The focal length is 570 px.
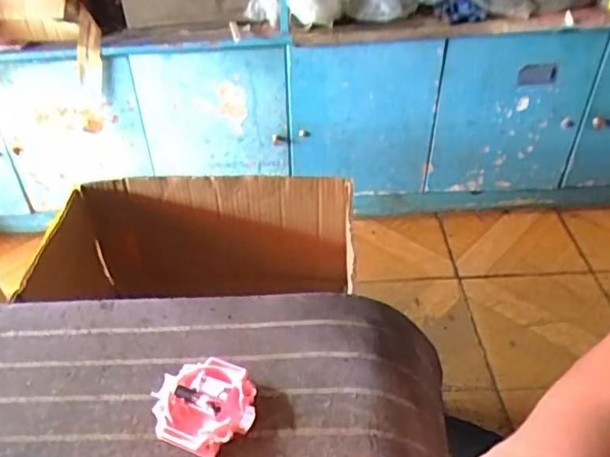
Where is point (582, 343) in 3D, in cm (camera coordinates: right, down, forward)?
(56.3, 23.5, 117.7)

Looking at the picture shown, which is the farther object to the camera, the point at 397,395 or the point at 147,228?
the point at 147,228

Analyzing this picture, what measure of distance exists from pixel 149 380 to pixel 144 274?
60.1 centimetres

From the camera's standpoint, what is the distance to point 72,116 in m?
1.274

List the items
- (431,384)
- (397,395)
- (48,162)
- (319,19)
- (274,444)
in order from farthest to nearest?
1. (48,162)
2. (319,19)
3. (431,384)
4. (397,395)
5. (274,444)

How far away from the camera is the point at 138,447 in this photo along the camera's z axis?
294mm

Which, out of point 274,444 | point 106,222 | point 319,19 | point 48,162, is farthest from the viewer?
point 48,162

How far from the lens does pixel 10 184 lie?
1.381m

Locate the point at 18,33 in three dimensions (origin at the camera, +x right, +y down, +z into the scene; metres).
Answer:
(-0.617, -0.420, 1.201)

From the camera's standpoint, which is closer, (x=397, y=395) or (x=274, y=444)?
(x=274, y=444)

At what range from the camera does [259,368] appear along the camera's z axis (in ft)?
1.080

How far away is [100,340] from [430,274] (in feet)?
3.570

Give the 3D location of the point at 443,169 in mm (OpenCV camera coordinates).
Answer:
(341, -146, 1421)

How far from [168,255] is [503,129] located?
2.892 feet

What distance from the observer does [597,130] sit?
1.359 meters

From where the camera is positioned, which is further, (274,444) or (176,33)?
(176,33)

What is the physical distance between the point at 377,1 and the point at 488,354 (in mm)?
757

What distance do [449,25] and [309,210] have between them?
0.609 metres

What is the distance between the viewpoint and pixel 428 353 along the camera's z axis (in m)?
0.387

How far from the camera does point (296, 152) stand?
135.9cm

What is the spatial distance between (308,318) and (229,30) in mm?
974

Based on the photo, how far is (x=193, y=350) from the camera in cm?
34.4

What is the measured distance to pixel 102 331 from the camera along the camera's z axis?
0.358 meters
